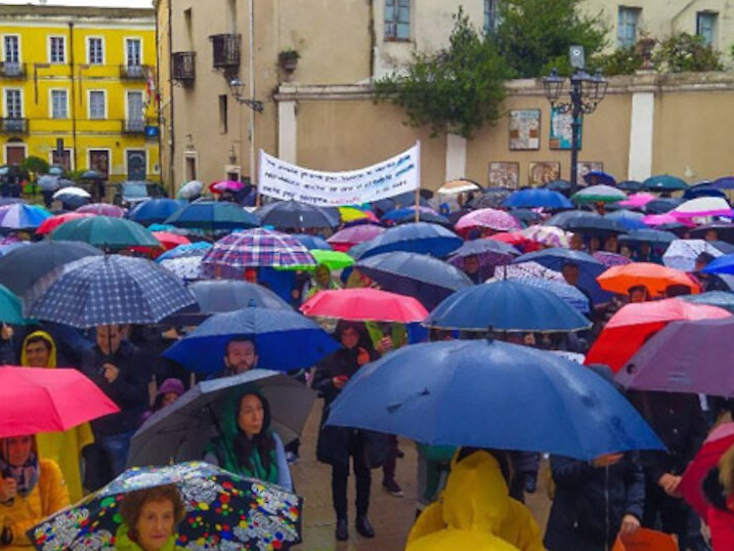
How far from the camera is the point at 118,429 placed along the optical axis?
7134mm

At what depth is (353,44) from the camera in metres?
31.8

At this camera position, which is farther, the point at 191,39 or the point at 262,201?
the point at 191,39

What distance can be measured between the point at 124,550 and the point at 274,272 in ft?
24.2

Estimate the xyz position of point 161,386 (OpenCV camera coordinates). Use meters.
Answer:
(-1.34, 0.72, 7.22)

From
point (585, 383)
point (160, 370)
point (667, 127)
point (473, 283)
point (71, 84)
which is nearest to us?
point (585, 383)

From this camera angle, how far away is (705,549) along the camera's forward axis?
24.4 feet

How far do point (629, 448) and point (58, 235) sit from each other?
7894 mm

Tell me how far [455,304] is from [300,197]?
6.24 meters

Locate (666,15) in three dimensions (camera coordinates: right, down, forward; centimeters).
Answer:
(948, -820, 3573)

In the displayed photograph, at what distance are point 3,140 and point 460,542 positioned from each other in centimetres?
6368

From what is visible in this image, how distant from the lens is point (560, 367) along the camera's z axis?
4.57 meters

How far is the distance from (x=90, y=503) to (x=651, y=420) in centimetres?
319

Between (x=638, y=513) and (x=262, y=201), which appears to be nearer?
(x=638, y=513)

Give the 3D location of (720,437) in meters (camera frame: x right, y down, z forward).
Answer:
(1.50, 0.69, 4.75)

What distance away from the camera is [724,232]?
13.5 m

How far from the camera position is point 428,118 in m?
30.4

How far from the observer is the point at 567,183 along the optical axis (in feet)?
76.3

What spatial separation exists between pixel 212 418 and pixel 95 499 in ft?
4.54

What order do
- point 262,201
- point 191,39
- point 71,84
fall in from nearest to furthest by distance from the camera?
1. point 262,201
2. point 191,39
3. point 71,84

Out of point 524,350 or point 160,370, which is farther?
point 160,370

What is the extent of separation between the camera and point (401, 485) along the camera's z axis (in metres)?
9.00

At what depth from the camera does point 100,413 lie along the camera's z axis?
506cm
